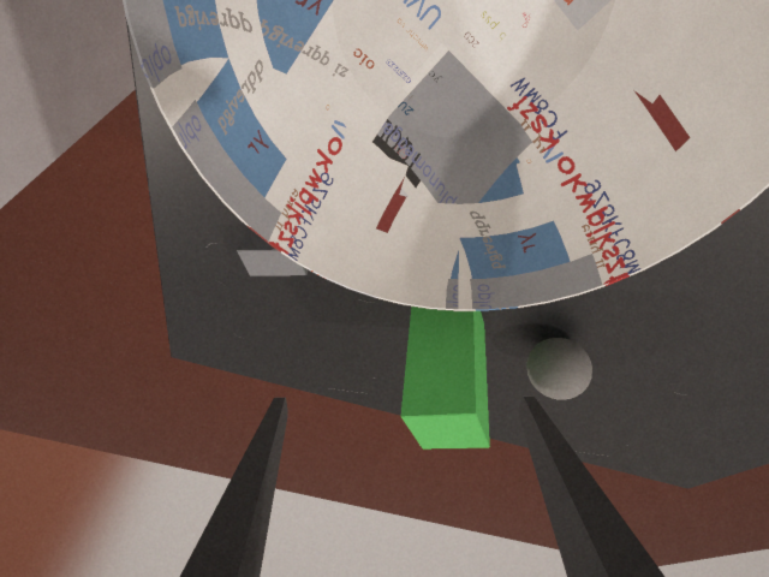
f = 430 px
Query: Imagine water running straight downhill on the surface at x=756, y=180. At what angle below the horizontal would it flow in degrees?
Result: 89
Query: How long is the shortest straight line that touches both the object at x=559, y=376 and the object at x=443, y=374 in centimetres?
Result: 5
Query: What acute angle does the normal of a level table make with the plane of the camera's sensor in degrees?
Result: 41
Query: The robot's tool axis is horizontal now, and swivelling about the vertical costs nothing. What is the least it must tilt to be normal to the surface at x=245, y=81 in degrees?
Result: 28
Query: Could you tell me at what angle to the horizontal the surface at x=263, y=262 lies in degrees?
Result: 0
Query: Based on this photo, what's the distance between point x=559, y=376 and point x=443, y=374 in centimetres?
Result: 12
